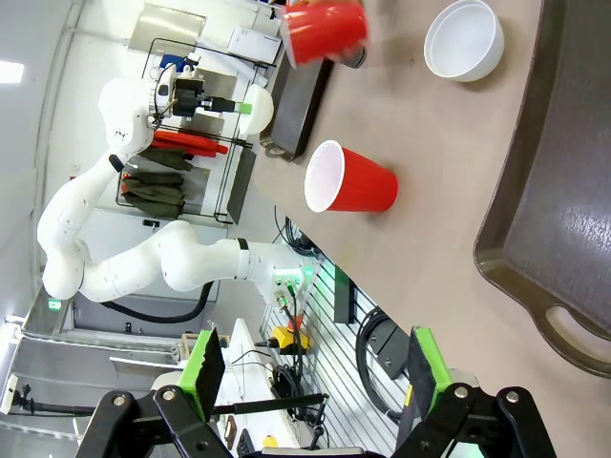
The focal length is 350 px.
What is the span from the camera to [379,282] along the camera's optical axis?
49.1cm

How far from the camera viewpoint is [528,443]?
6.6 centimetres

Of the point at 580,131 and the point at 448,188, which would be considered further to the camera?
the point at 448,188

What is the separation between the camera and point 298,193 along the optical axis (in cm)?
77.0

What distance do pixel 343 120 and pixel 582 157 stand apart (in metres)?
0.46

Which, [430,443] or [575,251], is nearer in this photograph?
[430,443]

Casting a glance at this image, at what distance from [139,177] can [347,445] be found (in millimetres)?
3687

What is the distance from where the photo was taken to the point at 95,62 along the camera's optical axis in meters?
2.90

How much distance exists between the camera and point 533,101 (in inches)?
10.79

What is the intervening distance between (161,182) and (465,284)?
3.83 meters

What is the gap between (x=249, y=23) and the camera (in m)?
3.25

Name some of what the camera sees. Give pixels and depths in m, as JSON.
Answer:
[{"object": "grey-blue bowl", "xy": [463, 40], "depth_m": 0.371}, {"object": "red cup", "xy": [350, 178], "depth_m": 0.424}]

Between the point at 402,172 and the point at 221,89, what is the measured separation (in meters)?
3.47

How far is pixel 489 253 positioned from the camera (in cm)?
32.0

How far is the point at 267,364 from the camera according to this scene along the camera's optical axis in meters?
1.01

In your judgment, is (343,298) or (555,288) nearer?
(555,288)

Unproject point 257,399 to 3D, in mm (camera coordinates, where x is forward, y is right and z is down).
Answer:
(1016, -169, 520)

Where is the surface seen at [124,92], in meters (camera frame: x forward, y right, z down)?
(0.636, -0.404, -0.314)
